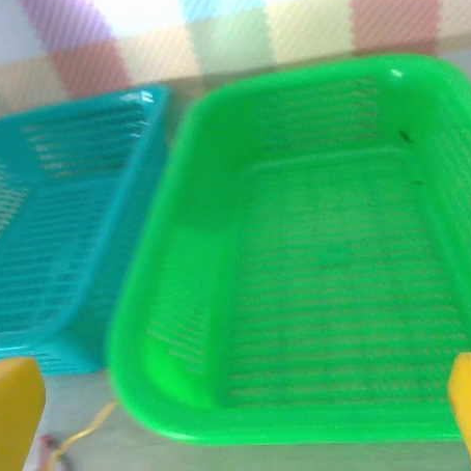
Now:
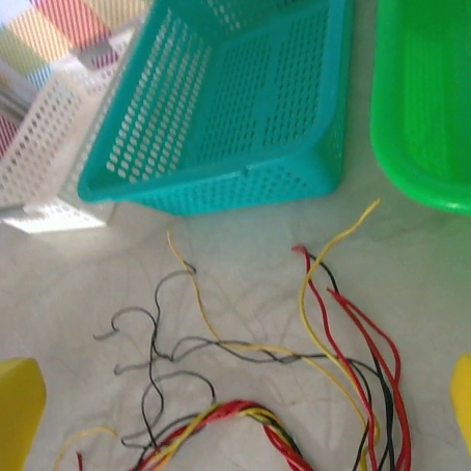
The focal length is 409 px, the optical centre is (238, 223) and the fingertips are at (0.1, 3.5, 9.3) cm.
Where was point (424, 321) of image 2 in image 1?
out of view
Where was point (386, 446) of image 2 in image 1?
out of view
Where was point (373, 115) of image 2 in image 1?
[120, 312]
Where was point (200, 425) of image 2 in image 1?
out of view
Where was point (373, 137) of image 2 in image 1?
[115, 338]
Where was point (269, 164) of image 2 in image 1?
[4, 349]
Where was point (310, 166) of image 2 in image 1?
[65, 349]
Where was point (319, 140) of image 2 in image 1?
[62, 328]
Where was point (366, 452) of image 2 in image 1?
out of view
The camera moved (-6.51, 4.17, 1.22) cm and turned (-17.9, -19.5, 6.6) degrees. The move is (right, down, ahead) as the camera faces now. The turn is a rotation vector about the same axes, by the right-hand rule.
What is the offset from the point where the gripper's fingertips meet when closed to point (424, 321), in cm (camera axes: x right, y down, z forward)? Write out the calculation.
Match in image 1: out of view, so can't triangulate
Depth by eye ~ 27.0 cm
Right of the camera = (x - centre x) * depth / focal length = (424 - 238) * 27.0 / 409 = 12.3 cm
Down from the camera = (y - centre y) * depth / focal length = (321 - 223) * 27.0 / 409 = 6.5 cm
From the fingertips = (right, down, depth) - fingertips = (12.3, 6.5, 27.0) - (0.1, 3.5, 9.3) = (12.2, 3.0, 17.7) cm
Between the fingers? no
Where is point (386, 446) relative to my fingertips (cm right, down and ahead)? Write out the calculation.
Match in image 1: out of view, so can't triangulate
Depth by eye ~ 24.4 cm
Right of the camera = (x - centre x) * depth / focal length = (386 - 238) * 24.4 / 409 = 8.8 cm
Down from the camera = (y - centre y) * depth / focal length = (446 - 223) * 24.4 / 409 = 13.3 cm
From the fingertips = (right, down, depth) - fingertips = (8.8, 13.3, 24.4) - (0.1, 3.5, 9.3) = (8.7, 9.8, 15.1) cm
Between the fingers? no
